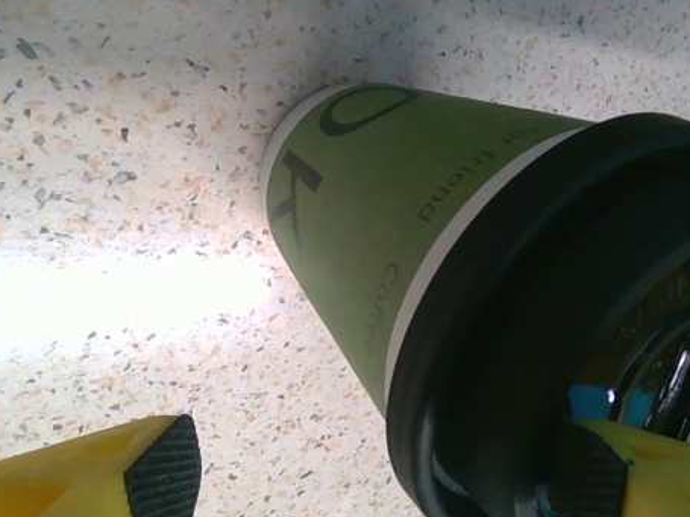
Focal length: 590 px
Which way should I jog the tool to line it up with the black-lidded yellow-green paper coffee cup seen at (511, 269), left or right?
right

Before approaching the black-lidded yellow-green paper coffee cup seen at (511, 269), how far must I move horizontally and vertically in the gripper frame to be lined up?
0.020 m right, 0.028 m up

